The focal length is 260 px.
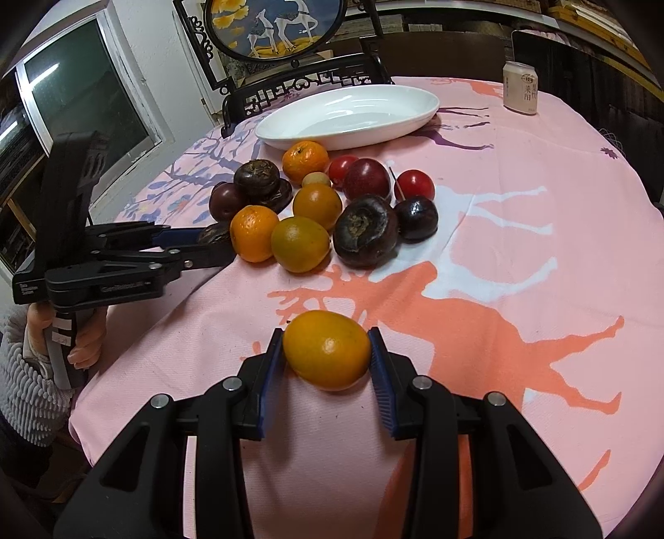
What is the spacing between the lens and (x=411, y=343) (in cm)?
12.0

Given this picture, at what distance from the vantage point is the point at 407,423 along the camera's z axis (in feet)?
0.204

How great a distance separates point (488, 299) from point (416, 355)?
2.06 inches

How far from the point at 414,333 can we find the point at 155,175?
1441 mm

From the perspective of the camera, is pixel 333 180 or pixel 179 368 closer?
pixel 179 368

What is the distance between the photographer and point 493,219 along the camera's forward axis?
0.504 ft

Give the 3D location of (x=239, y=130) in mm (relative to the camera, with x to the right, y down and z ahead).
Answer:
(-203, -320, 492)

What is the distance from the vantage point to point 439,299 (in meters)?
0.131

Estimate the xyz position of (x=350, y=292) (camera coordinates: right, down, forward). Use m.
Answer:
(0.013, 0.013, 0.150)

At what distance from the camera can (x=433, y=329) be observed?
122 millimetres

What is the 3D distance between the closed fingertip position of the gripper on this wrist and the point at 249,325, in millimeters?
56

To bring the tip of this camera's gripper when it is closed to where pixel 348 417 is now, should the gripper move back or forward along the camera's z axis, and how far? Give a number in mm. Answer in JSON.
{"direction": "back", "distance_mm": 25}

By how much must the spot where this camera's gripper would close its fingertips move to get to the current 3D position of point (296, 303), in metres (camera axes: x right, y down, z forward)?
(-0.021, -0.016, 0.026)

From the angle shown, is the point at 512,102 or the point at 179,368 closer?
the point at 179,368

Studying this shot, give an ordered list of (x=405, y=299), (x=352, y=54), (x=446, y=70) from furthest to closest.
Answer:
1. (x=446, y=70)
2. (x=352, y=54)
3. (x=405, y=299)

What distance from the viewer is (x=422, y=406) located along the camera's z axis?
0.068 metres

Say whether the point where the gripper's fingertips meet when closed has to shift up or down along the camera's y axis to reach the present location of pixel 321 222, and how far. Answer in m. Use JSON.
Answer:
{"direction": "up", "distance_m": 0.069}

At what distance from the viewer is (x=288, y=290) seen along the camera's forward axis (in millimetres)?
164

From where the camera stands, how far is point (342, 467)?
89 mm

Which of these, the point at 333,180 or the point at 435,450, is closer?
the point at 435,450

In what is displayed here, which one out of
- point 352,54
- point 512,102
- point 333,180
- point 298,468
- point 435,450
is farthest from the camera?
point 352,54

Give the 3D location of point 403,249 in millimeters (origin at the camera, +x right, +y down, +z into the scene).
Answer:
(48, -14, 159)

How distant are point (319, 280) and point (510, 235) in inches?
5.29

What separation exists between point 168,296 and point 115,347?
0.262 ft

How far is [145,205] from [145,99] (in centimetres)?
112.9

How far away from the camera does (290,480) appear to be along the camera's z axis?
89 mm

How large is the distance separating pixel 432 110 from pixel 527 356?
0.256 m
